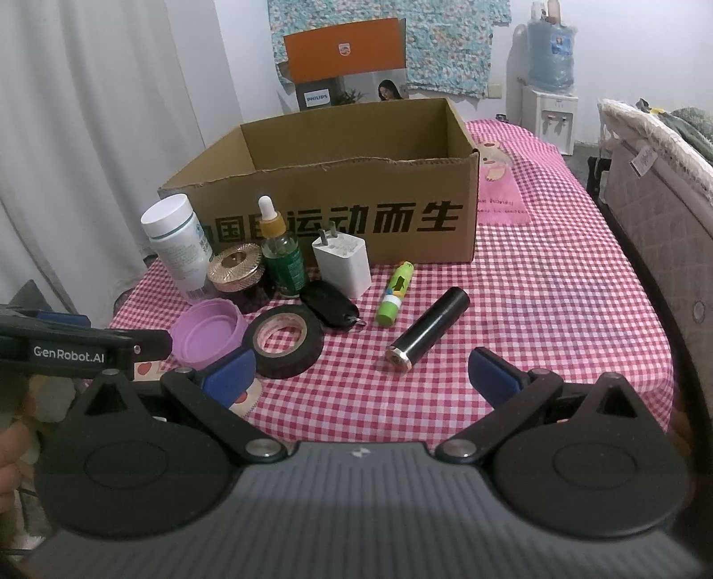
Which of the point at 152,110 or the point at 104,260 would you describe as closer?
the point at 104,260

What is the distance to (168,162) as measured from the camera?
1.252 meters

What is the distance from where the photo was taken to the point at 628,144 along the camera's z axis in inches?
20.59

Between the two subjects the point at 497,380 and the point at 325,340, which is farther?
the point at 325,340

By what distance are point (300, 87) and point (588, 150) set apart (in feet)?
5.422

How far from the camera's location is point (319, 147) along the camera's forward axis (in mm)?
472

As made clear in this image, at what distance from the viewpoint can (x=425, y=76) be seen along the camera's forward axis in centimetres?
165.2

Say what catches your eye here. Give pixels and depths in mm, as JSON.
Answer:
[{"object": "black cylinder", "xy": [429, 329], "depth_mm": 242}]

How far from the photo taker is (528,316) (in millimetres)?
256

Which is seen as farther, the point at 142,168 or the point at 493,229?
the point at 142,168

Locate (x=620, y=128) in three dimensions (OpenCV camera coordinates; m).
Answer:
(0.583, -0.319, 0.528)

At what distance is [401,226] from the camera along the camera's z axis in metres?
0.296

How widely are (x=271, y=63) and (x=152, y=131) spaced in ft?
2.783

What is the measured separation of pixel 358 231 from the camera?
0.306m

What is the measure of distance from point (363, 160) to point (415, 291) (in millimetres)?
124

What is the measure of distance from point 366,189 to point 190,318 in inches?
8.01

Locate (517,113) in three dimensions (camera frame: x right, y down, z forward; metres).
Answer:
(0.924, -0.933, 1.673)

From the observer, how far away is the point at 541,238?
33.1 centimetres
